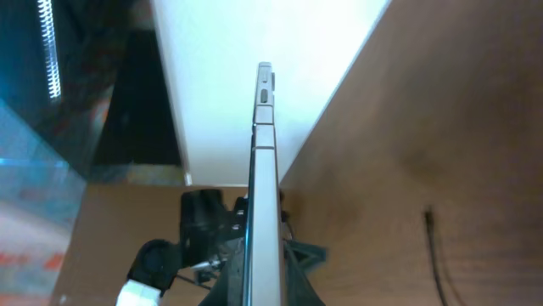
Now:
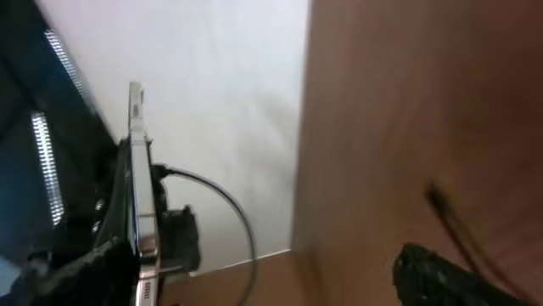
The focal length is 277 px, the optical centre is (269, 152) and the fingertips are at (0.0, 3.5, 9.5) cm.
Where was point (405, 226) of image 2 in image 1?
[398, 223]
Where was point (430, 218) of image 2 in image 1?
[419, 227]
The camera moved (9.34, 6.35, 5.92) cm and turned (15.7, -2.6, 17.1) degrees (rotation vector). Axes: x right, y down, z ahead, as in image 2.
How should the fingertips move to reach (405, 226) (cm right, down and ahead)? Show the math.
In image 1: (398, 223)
Lens distortion: small
Without the rotation = (398, 223) rotated by (-15.7, 2.6, -17.1) degrees = (456, 263)
Parallax in x = 456 - 405 = 51 px
Pixels from centre = 456 - 269 = 187 px
Depth = (focal length * move right - pixels from centre * move ahead) / parallax = (277 * 9.34 - 187 * 5.92) / 51 = (2587.18 - 1107.04) / 51 = 1480.14 / 51 = 29.0 cm
Right of the camera ~ 14.5 cm
Down from the camera ~ 7.9 cm
From the fingertips = (right, down, depth) - fingertips = (14.5, 7.9, 29.0) - (0.0, 3.5, 9.5) = (14.5, 4.4, 19.5) cm
Is that point where the fingertips would close? no
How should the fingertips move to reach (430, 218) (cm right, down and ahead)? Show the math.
In image 1: (419, 227)
Lens distortion: small
Without the rotation = (419, 227) rotated by (-15.7, 2.6, -17.1) degrees = (481, 261)
Parallax in x = 481 - 430 = 51 px
Pixels from centre = 481 - 269 = 212 px
Depth = (focal length * move right - pixels from centre * move ahead) / parallax = (277 * 9.34 - 212 * 5.92) / 51 = (2587.18 - 1255.04) / 51 = 1332.14 / 51 = 26.1 cm
Right of the camera ~ 15.4 cm
Down from the camera ~ 6.3 cm
From the fingertips = (right, down, depth) - fingertips = (15.4, 6.3, 26.1) - (0.0, 3.5, 9.5) = (15.4, 2.8, 16.6) cm
Is that point where the fingertips would close? no
